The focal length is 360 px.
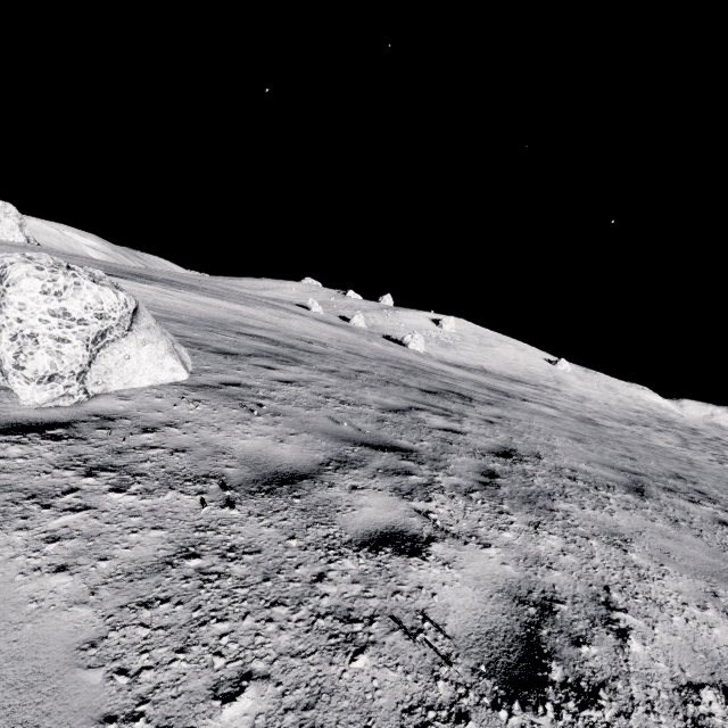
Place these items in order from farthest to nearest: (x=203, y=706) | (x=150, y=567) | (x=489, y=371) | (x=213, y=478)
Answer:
(x=489, y=371), (x=213, y=478), (x=150, y=567), (x=203, y=706)

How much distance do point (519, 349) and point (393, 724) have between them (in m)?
80.7

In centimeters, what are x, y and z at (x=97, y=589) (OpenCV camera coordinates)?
(-135, 115, 185)

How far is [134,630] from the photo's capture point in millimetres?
1688

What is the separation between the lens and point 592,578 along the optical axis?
2.83m

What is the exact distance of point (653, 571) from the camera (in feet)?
10.3

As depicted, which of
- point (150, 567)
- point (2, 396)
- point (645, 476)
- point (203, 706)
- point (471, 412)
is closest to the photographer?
point (203, 706)

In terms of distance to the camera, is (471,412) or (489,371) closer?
(471,412)

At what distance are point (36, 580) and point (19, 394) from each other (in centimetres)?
202

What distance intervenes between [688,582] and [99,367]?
565cm

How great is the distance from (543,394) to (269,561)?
3712 cm

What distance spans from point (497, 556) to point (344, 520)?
1.23m

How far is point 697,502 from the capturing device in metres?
6.24

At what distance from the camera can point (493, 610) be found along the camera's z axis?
2283 millimetres

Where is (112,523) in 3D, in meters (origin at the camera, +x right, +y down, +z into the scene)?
(-1.60, 1.01, 2.31)

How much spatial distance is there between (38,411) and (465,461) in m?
4.83

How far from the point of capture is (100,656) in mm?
1550

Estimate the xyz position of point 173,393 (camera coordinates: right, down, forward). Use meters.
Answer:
(-2.51, 0.38, 4.80)

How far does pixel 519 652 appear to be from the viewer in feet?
6.63

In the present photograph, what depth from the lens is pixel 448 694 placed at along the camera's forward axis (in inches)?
67.2

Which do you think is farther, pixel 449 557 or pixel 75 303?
pixel 75 303

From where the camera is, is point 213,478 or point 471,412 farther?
point 471,412

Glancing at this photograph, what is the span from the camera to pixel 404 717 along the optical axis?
1.57m
